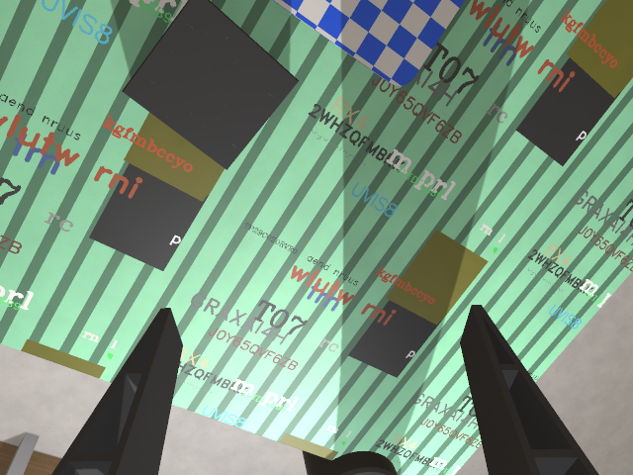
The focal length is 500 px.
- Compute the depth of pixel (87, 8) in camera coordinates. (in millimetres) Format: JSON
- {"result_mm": 304}
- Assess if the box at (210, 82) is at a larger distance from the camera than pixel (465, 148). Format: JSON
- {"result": false}
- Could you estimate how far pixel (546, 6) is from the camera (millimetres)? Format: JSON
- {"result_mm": 356}
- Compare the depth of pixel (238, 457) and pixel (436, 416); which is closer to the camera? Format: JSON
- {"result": "pixel (436, 416)"}
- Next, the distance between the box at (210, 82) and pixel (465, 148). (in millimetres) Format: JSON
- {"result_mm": 203}
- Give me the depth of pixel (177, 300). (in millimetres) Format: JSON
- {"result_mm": 391}
